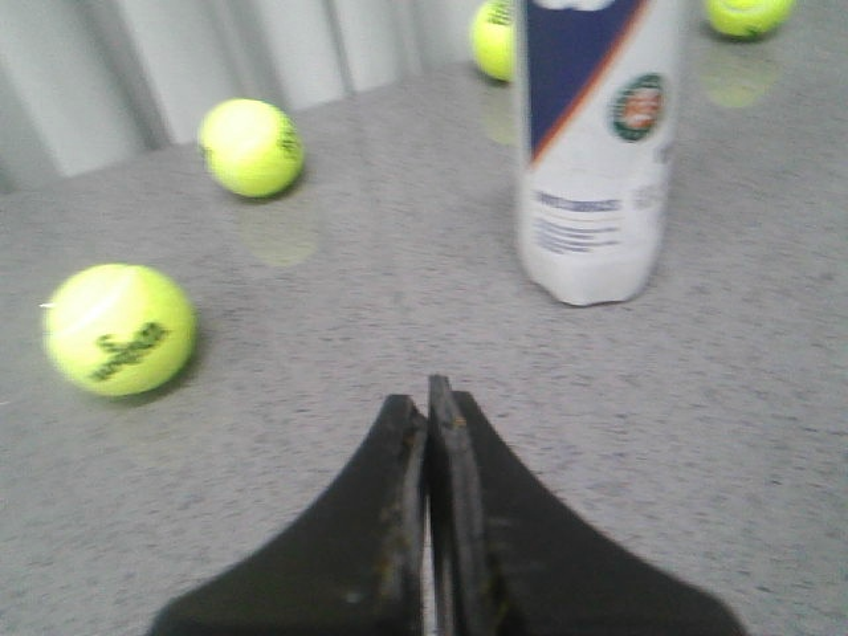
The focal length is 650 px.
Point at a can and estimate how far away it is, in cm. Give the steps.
Pixel: (596, 146)
Endpoints: (520, 153), (671, 153)
Size in the image = 671 - 520 = 151 px
Real size ≈ 6.7 cm
Distance = focal length · real size / size in the image = 650 · 6.7 / 151 = 28.8 cm
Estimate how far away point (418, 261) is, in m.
0.397
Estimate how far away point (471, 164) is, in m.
0.476
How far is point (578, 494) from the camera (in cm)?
26.5
